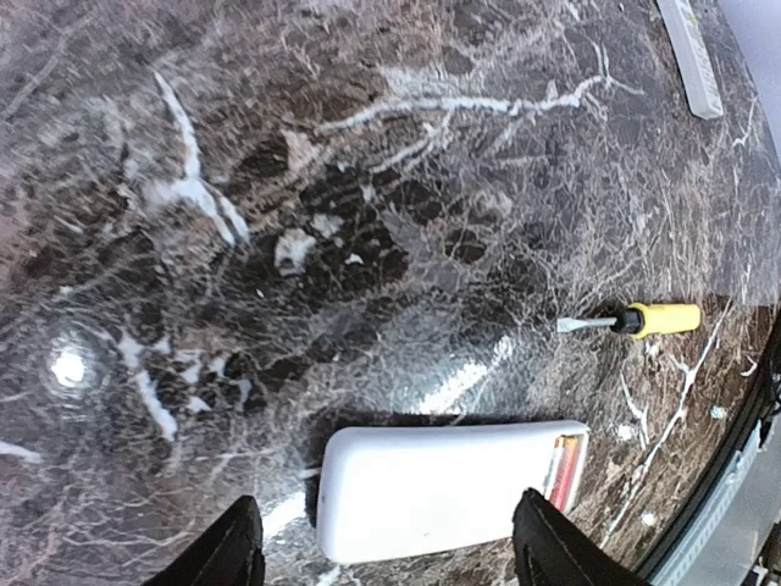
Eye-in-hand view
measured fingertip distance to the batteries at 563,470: 128 millimetres
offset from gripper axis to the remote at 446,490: 22 millimetres right, 39 millimetres down
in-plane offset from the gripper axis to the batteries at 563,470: 87 millimetres right, 65 millimetres down
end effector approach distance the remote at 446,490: 40 millimetres
